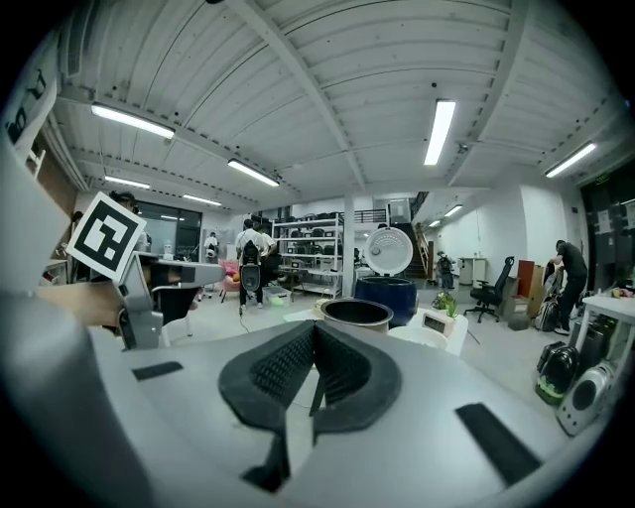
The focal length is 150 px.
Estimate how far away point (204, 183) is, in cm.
334.1
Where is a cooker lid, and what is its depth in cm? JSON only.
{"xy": [387, 247], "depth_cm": 79.4}
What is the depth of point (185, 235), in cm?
440.7
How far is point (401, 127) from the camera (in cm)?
161.1
